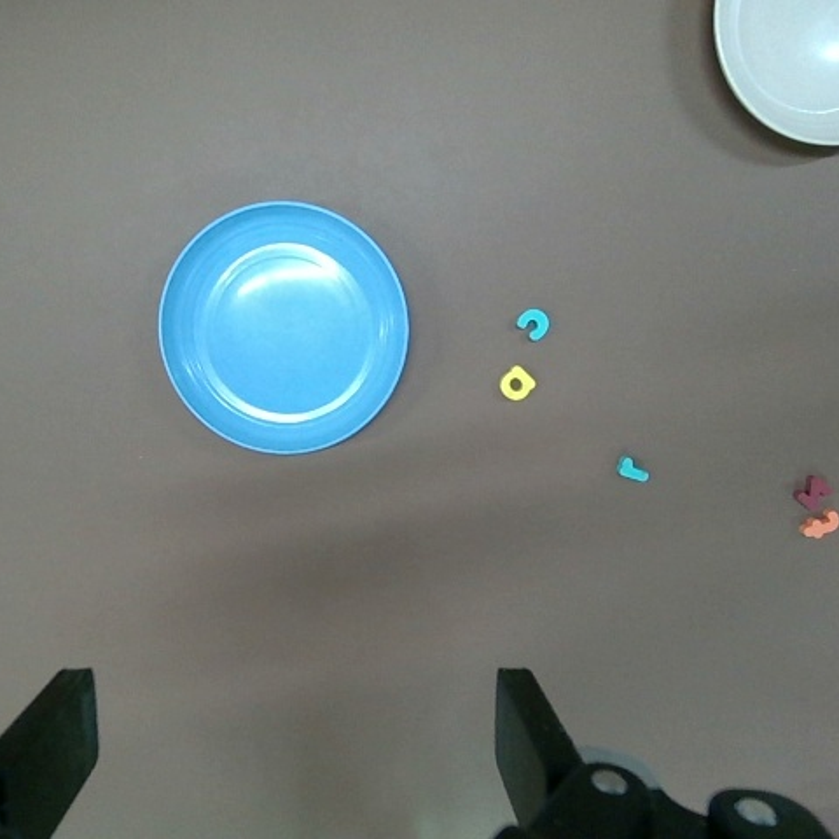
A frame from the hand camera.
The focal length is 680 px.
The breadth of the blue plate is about 19.7 centimeters.
